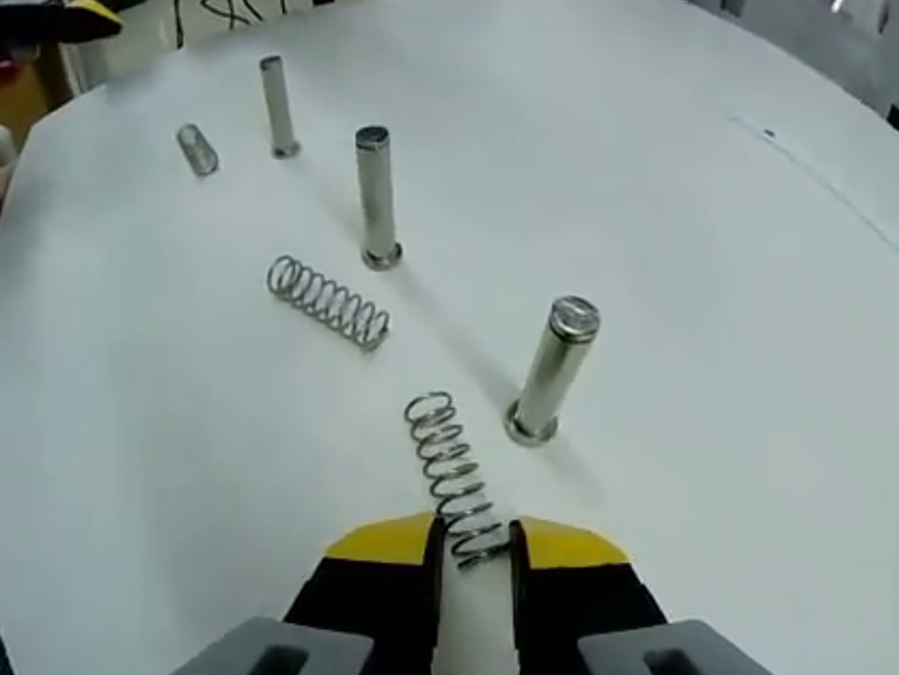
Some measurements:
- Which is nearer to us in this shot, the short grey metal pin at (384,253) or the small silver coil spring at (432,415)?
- The nearer one is the small silver coil spring.
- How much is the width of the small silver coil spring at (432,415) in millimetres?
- That'd be about 16 mm.
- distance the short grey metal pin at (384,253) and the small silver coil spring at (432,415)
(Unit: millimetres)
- The distance is about 70 mm.
